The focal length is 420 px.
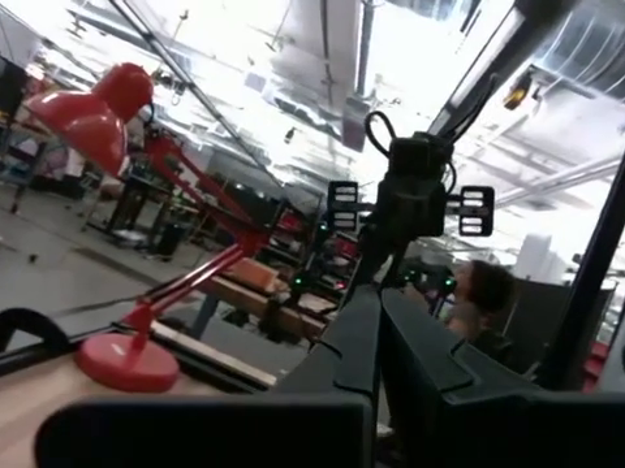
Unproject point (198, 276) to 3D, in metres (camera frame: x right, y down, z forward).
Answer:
(-0.189, 0.071, 0.722)

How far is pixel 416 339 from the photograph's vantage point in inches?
2.95

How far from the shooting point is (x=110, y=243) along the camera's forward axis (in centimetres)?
575.9

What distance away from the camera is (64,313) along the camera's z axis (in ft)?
10.442

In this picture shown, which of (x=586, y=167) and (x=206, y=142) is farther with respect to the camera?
(x=206, y=142)

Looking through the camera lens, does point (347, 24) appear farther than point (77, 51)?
No

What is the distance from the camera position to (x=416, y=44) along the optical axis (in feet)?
11.803

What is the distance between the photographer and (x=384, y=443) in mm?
710

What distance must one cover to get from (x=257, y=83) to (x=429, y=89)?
7.776 feet

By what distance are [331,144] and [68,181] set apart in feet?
12.143

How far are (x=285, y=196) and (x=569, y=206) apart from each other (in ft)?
11.403

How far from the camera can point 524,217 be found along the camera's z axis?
194.80 inches

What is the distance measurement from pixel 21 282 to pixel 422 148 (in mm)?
3834

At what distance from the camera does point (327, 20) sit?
4.034m

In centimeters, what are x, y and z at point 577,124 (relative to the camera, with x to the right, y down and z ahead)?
(232.8, -96.9, 352.3)

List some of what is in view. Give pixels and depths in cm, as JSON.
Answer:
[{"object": "red lamp", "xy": [108, 109], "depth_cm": 53.5}]

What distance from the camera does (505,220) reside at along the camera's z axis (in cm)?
505.7

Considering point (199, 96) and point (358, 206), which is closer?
point (358, 206)
